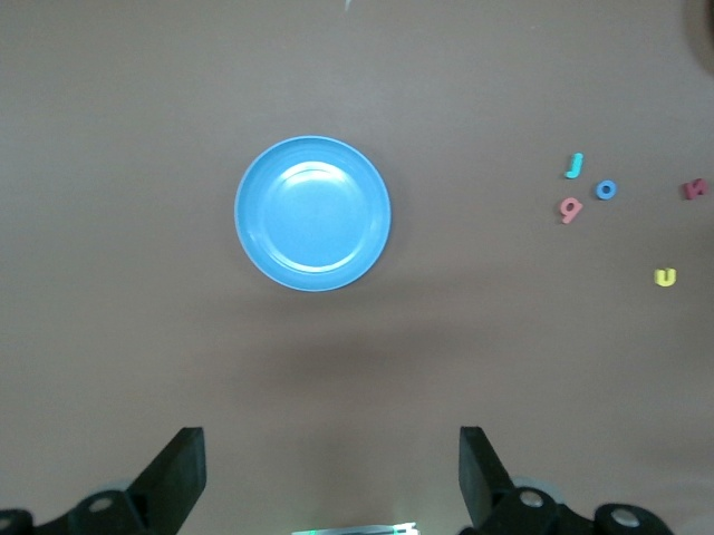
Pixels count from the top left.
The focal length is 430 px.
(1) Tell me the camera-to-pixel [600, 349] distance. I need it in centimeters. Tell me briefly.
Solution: It's roughly 61.5 cm from the lens.
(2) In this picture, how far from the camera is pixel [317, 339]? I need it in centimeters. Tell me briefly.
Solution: Approximately 60.6 cm.
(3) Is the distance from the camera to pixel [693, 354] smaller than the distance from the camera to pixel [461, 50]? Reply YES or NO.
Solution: NO
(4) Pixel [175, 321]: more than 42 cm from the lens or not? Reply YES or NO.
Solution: YES
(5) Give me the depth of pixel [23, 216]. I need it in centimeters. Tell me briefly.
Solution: Estimated at 56.8 cm.
